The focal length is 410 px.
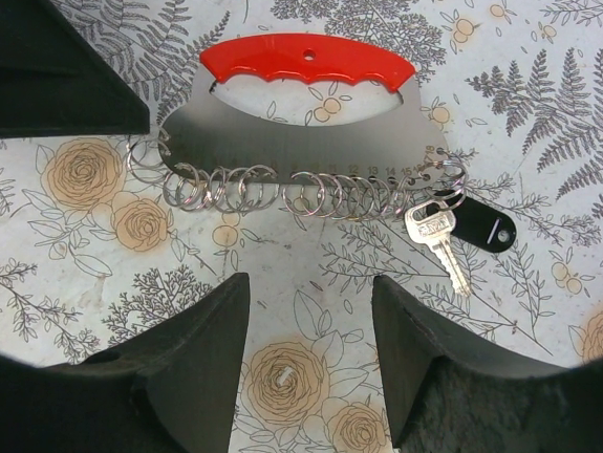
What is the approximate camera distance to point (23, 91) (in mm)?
149

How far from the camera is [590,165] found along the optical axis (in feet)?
0.732

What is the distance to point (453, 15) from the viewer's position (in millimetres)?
240

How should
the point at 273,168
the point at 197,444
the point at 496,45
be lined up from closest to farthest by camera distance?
the point at 197,444
the point at 273,168
the point at 496,45

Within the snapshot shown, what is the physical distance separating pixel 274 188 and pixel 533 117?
15.1 centimetres

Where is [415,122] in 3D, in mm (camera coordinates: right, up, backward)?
(63, 57, -224)

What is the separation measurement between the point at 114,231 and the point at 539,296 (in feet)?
0.717

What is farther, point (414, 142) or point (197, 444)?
point (414, 142)

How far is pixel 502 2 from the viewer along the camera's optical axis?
9.58 inches

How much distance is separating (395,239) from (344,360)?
0.066m

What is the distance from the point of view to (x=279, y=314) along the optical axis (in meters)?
0.200

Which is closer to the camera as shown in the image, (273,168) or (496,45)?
(273,168)

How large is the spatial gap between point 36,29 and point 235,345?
130 mm

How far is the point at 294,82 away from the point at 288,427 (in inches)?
6.97

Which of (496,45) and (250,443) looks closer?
(250,443)

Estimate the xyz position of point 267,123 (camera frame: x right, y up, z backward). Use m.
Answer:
(-0.018, 0.055, -0.221)

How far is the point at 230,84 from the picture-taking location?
0.225 m

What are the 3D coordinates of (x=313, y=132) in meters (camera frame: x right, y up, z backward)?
(0.006, 0.050, -0.221)

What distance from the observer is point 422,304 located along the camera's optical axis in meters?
0.112

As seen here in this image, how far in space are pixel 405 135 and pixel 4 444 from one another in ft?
0.703

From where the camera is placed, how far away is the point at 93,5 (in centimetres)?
23.2

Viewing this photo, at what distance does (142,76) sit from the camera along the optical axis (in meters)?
0.224

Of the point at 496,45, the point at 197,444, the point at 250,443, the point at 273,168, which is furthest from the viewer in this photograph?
the point at 496,45
